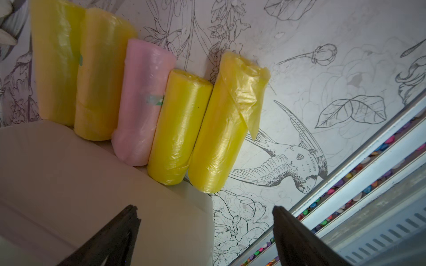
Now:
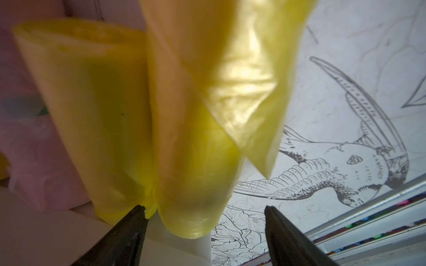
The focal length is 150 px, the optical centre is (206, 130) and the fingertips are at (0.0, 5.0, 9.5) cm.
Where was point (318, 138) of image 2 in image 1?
[280, 141]
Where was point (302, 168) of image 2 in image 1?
[273, 160]
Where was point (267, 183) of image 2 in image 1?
[253, 171]
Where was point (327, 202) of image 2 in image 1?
[290, 189]
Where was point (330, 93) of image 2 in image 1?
[283, 117]
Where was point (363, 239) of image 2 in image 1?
[316, 225]
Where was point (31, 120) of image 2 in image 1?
[154, 106]
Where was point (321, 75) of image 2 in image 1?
[279, 108]
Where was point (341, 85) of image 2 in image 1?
[288, 114]
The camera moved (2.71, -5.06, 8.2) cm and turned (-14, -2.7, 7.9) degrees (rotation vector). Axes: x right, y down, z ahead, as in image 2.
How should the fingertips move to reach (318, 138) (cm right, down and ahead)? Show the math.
Match in image 1: (280, 141)
Lens distortion: small
Without the rotation = (280, 141) rotated by (14, 2.7, -7.9) degrees = (289, 93)
Parallax in y = 93 - 138 = -45 px
Pixels from centre = 93 - 130 = -37 px
Depth = (focal length · move down - pixels from centre · move ahead) / parallax = (150 · (-5.06) - (-37) · 8.2) / (-45) = (-759 - (-303.4)) / (-45) = -455.6 / (-45) = 10.1 cm
Right of the camera = (x - centre x) · depth / focal length = (318 - 206) · 10.1 / 150 = 7.5 cm
Down from the camera = (y - centre y) · depth / focal length = (138 - 130) · 10.1 / 150 = 0.5 cm
Offset = (right, down, depth) - fingertips = (7.5, 0.5, 10.1) - (0.0, 5.0, 9.5) = (7.5, -4.5, 0.6) cm
If I closed now, would that point be between the fingertips? no
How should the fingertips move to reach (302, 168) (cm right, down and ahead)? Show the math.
Match in image 1: (273, 160)
Lens distortion: small
Without the rotation = (273, 160) rotated by (14, 2.7, -7.9) degrees = (282, 113)
Parallax in y = 113 - 168 = -55 px
Pixels from centre = 113 - 130 = -17 px
Depth = (focal length · move down - pixels from centre · move ahead) / parallax = (150 · (-5.06) - (-17) · 8.2) / (-55) = (-759 - (-139.4)) / (-55) = -619.6 / (-55) = 11.3 cm
Right of the camera ≈ 7.3 cm
Down from the camera ≈ 2.7 cm
Offset = (right, down, depth) - fingertips = (7.3, 2.7, 11.3) - (0.0, 5.0, 9.5) = (7.3, -2.3, 1.8) cm
If I closed now, would that point be between the fingertips? no
